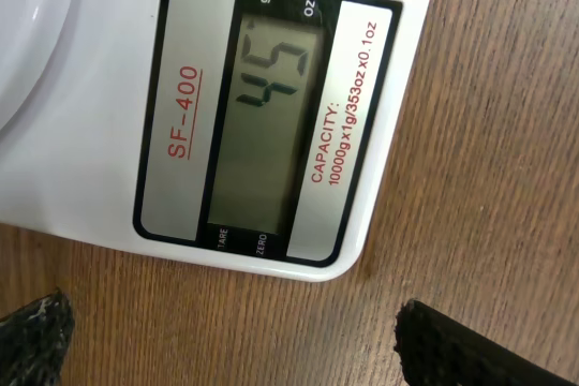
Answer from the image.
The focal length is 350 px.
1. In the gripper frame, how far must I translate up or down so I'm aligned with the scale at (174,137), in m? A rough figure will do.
The TCP, moving up or down in the gripper's own frame to center on the scale at (174,137), needs to go 0.05 m up.
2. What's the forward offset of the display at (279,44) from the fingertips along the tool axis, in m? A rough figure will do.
The display at (279,44) is 0.02 m ahead.
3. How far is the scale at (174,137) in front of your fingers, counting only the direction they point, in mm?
14 mm from the fingertips.
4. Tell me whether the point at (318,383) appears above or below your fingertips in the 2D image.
The point at (318,383) appears below the fingertips in the 2D image.
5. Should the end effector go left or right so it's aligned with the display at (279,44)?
Pretty sure it's right.
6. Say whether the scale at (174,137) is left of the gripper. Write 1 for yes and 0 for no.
1
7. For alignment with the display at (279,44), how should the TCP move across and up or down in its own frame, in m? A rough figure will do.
Move the gripper 0.01 m to the right and 0.07 m up.
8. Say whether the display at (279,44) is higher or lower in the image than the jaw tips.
In the image, the display at (279,44) appears higher than the jaw tips.
